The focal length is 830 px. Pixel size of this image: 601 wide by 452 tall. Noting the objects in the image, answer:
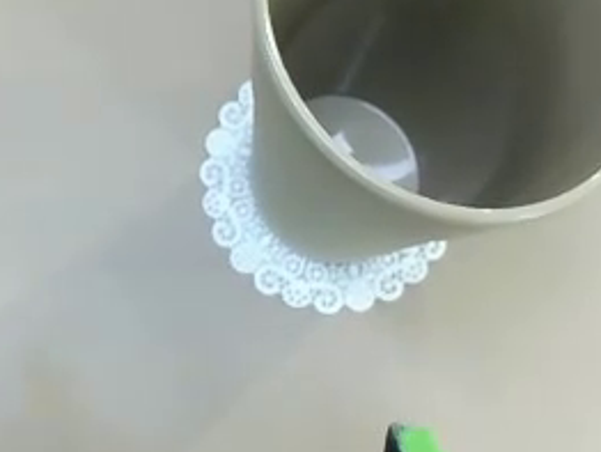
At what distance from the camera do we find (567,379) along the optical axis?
31.5cm

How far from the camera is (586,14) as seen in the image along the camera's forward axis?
18.6 centimetres

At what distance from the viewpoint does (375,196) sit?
0.150 meters

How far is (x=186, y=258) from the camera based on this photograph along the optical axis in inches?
11.88

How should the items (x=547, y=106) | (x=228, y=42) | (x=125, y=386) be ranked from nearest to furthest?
(x=547, y=106) → (x=125, y=386) → (x=228, y=42)

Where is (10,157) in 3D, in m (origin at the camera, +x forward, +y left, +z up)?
(0.299, 0.109, 0.026)

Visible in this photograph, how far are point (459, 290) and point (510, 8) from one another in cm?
13.0

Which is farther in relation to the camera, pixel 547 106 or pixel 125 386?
pixel 125 386

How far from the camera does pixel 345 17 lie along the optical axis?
24.7cm

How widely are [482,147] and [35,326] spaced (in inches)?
6.65

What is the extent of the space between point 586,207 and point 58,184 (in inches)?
8.21

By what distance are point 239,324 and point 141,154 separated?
73mm

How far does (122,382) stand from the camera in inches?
11.50

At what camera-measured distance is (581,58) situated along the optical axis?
0.629 ft

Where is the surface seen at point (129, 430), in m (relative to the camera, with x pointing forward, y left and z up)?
(0.290, 0.060, -0.074)

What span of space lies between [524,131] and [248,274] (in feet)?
0.394

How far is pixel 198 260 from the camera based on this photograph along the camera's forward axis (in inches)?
11.91

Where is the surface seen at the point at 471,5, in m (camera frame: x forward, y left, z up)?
(0.225, -0.049, 0.061)

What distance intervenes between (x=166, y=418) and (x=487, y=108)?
155mm

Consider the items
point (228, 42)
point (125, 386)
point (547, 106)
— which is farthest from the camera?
point (228, 42)

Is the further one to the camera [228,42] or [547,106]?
[228,42]

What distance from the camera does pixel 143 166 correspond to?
305mm
